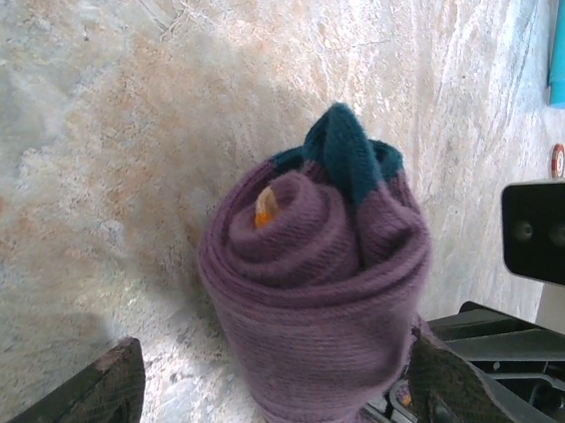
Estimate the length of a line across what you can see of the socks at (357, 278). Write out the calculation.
Physical size: about 5.4 cm
Edges: (225, 334), (430, 248)
Size in pixels = sqrt((430 - 225)^2 + (334 - 248)^2) = 222 px
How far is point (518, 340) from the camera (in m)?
0.137
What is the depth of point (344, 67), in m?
0.158
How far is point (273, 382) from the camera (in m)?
0.097
